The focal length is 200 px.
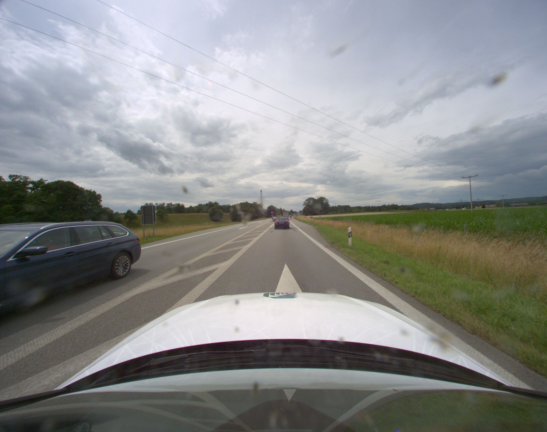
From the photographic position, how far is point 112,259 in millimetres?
4990

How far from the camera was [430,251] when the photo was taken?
24.0 ft

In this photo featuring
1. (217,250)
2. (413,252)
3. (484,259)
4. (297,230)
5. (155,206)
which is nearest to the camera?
(484,259)

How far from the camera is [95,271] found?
4585 mm

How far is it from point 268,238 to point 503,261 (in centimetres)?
1135

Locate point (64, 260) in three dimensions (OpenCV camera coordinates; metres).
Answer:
(-4.03, 0.85, 3.86)

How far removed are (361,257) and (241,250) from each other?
502 cm

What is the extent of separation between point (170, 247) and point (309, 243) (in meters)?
7.30

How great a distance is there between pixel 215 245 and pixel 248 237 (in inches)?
171

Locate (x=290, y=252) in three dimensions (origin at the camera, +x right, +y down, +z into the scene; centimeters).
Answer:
(52, 154, 841)

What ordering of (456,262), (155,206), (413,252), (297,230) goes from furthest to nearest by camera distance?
(297,230) > (155,206) > (413,252) > (456,262)

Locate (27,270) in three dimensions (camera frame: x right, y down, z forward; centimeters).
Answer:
(-403, 89, 330)

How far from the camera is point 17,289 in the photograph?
3169mm

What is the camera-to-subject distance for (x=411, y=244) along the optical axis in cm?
804

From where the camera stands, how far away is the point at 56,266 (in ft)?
12.4

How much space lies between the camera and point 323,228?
2108 centimetres

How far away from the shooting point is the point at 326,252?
8.42 meters

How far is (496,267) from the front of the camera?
4929 mm

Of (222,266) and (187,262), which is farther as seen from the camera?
(187,262)

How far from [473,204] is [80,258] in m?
83.4

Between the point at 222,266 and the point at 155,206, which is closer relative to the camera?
the point at 222,266

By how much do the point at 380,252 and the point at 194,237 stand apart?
42.9ft

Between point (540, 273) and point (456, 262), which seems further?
point (456, 262)
